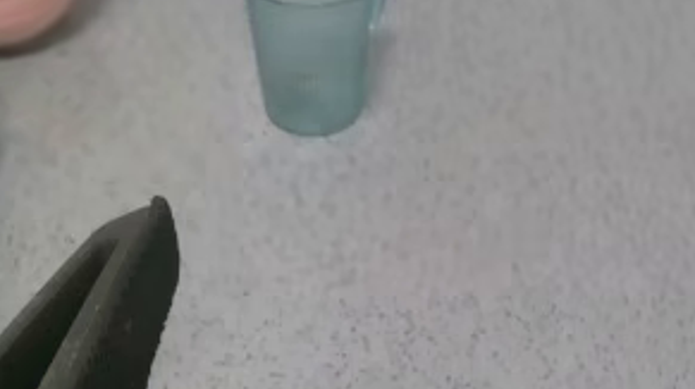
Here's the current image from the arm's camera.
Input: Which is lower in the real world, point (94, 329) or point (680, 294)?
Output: point (680, 294)
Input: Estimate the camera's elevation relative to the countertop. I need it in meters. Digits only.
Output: 0.368
